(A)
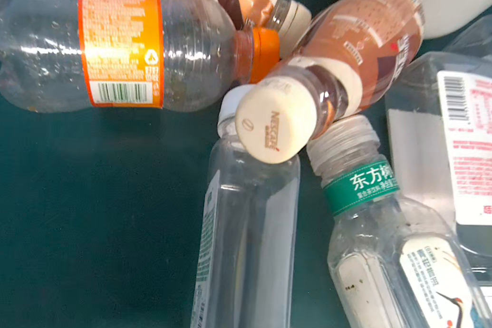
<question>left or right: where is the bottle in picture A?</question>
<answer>left</answer>
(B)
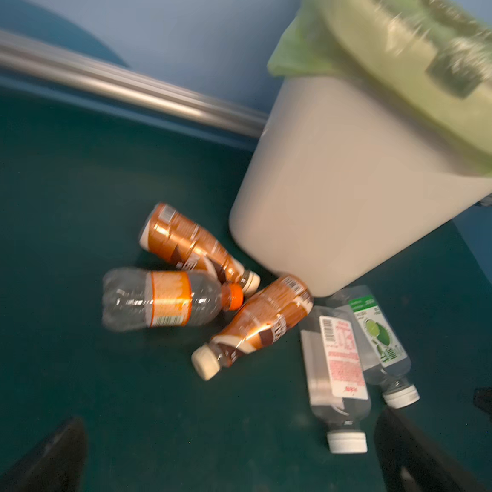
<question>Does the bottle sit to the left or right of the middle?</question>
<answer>left</answer>
